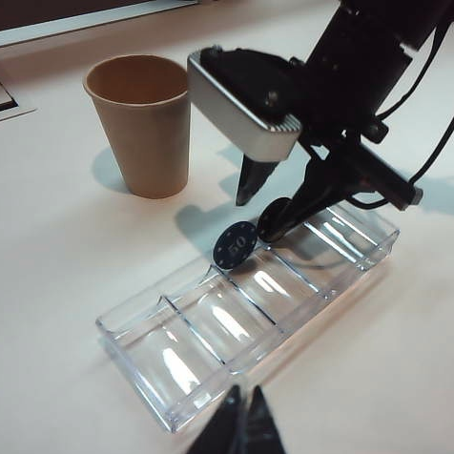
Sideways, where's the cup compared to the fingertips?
left 11.2 cm
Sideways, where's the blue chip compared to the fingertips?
left 2.8 cm
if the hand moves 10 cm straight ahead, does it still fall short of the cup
yes
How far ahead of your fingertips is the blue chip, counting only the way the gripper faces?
19.1 cm
